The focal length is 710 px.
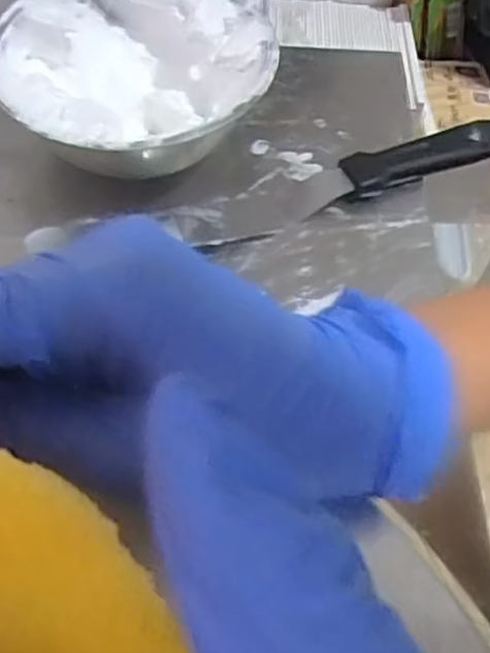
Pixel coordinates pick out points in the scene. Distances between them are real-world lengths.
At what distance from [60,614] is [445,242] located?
964mm

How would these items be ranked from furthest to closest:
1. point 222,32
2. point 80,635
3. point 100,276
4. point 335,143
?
point 335,143, point 222,32, point 100,276, point 80,635

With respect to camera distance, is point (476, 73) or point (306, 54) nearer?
point (306, 54)

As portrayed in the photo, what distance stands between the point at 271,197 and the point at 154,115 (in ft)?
0.316

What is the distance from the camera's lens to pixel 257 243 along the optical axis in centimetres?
41.8

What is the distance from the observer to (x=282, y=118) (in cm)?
47.7

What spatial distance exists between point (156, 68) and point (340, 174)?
152mm

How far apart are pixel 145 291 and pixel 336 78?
0.382m

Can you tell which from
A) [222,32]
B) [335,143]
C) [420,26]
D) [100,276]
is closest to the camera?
[100,276]

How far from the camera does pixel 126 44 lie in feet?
1.542

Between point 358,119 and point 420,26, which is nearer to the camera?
point 358,119

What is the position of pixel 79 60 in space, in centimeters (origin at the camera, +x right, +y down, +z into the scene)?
(-10.6, -17.2, 44.3)

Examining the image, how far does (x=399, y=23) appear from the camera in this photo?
0.668 m

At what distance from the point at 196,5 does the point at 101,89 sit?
0.272 feet

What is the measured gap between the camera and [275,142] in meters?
0.465

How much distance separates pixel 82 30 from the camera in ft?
1.463

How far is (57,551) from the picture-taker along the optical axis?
9.0 cm

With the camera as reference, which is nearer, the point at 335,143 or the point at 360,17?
the point at 335,143

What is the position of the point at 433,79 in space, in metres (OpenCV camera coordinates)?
(0.185, -0.241, 0.687)

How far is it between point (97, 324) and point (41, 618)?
0.237 ft

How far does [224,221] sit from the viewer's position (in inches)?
16.44

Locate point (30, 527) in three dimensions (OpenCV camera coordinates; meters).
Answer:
(-0.027, 0.025, 0.092)

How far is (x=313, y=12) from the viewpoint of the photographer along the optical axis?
0.685 m
